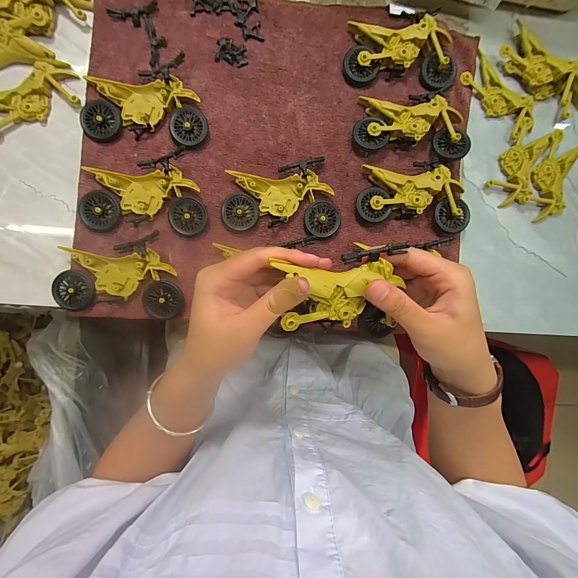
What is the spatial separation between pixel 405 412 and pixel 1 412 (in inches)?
28.52

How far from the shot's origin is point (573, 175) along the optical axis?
32.2 cm

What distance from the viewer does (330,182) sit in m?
0.293

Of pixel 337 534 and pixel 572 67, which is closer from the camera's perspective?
pixel 337 534

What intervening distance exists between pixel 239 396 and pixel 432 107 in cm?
39.4

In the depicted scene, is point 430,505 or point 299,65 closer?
point 430,505

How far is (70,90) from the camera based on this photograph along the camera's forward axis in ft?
0.915

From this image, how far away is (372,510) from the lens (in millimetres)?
196

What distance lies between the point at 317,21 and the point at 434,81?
138 mm

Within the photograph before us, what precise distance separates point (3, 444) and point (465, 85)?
90.5 cm

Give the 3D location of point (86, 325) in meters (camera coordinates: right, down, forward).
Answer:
(-0.314, 0.056, 0.435)

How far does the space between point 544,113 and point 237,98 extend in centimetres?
34.5

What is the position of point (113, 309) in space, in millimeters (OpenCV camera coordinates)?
(-173, 20, 275)

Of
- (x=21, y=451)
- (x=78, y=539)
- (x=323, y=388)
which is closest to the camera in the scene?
(x=78, y=539)

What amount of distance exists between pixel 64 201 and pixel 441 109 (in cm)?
38.7

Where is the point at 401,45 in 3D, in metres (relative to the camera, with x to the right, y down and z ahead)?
(0.114, -0.247, 0.283)

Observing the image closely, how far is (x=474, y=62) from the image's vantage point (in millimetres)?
309

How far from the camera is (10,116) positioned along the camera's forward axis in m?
0.269

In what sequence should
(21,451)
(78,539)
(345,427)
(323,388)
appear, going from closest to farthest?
(78,539), (345,427), (323,388), (21,451)

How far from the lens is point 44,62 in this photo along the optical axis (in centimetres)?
26.9

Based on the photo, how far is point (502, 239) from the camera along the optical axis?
312 millimetres

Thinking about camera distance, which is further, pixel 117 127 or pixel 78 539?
pixel 117 127

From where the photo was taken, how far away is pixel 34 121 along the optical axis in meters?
0.273
